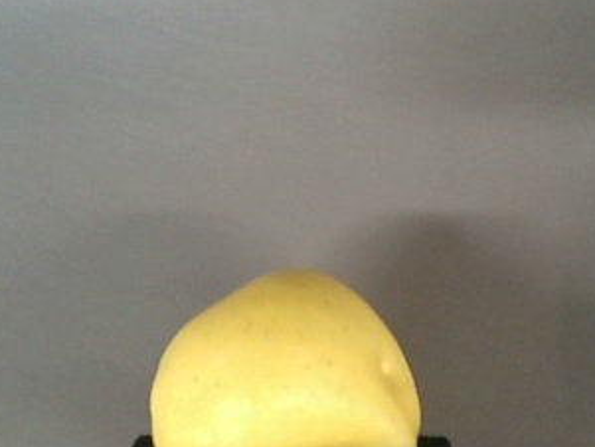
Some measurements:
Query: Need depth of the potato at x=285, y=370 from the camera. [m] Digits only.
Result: 0.127
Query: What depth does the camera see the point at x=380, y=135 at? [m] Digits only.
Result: 0.202
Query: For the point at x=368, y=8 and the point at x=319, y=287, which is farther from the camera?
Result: point at x=368, y=8
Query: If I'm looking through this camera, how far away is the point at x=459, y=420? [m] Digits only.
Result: 0.220
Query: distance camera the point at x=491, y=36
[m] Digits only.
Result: 0.190
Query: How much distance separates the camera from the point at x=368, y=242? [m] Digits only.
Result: 0.210
